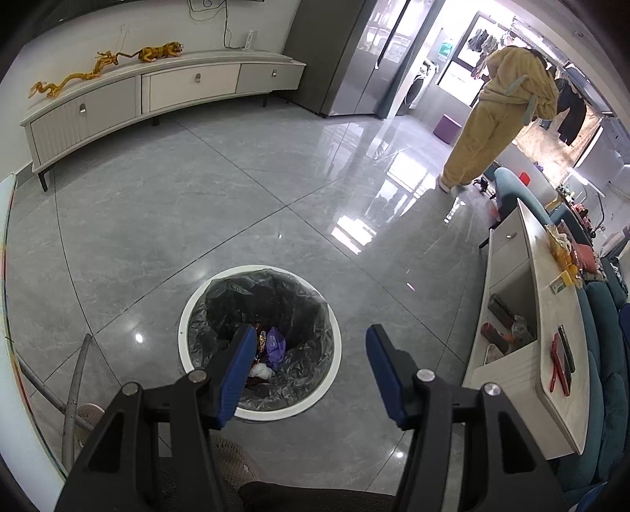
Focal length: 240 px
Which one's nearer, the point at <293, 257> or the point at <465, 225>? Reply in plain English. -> Between the point at <293, 257> and the point at <465, 225>, the one that comes first in depth is the point at <293, 257>.
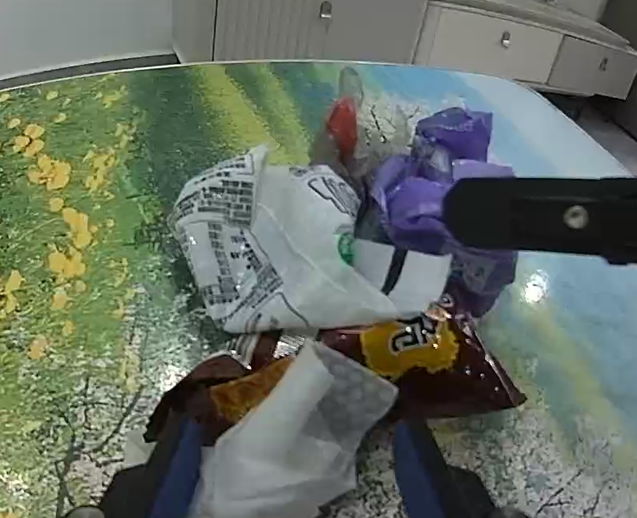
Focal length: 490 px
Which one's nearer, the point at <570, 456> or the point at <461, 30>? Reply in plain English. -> Between the point at <570, 456> and the point at <461, 30>, the one that comes first in depth is the point at <570, 456>.
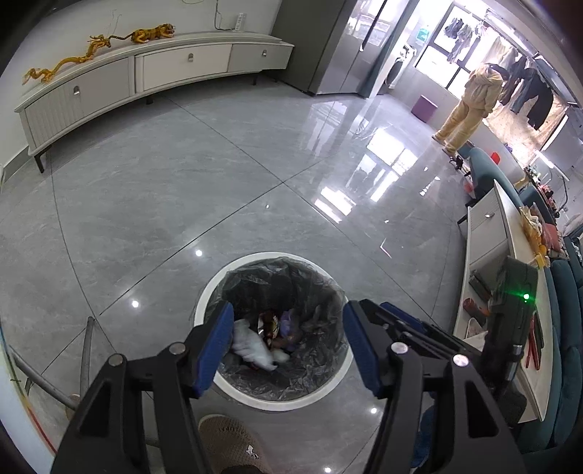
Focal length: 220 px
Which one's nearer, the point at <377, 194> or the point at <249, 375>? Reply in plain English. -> Between the point at <377, 194> and the point at <249, 375>, the one that comes first in depth is the point at <249, 375>.
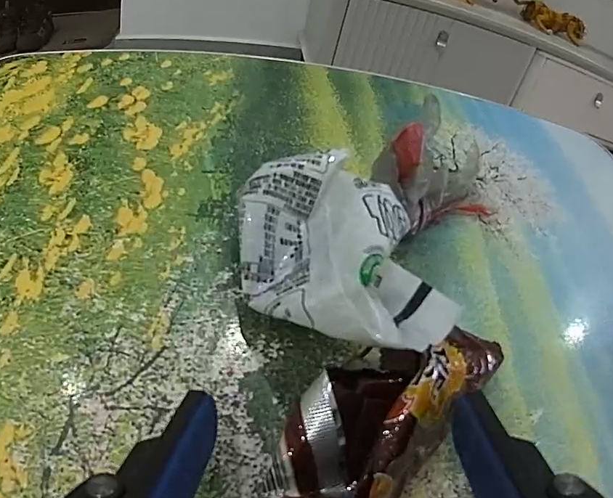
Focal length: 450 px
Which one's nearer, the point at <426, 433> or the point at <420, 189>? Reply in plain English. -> Between the point at <426, 433> and the point at <420, 189>, the one that comes first in depth is the point at <426, 433>.
